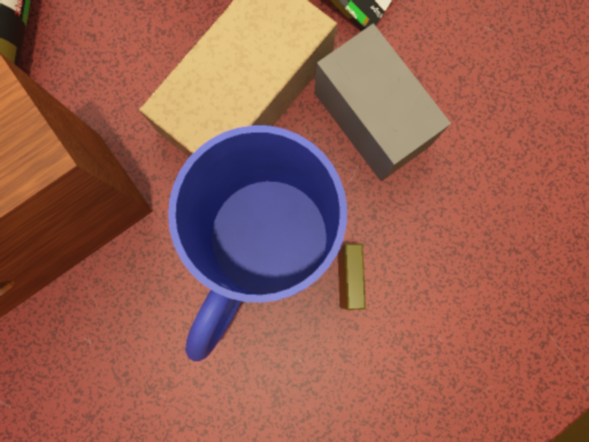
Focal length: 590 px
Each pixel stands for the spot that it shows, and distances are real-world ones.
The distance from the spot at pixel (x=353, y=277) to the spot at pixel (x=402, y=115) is 9.2 cm.
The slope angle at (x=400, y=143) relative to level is 0°.
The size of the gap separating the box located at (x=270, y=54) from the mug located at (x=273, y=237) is 0.6 cm.
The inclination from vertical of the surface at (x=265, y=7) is 90°.
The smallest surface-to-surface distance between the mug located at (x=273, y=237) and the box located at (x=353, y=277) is 0.5 cm.
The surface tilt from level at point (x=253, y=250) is 0°.
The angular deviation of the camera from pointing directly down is 7°.
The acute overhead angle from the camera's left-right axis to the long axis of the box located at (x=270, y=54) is 51°.
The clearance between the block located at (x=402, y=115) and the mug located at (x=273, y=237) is 3.9 cm.
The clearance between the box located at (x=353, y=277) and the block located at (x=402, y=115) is 4.6 cm.
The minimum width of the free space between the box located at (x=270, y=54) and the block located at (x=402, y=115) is 0.6 cm.
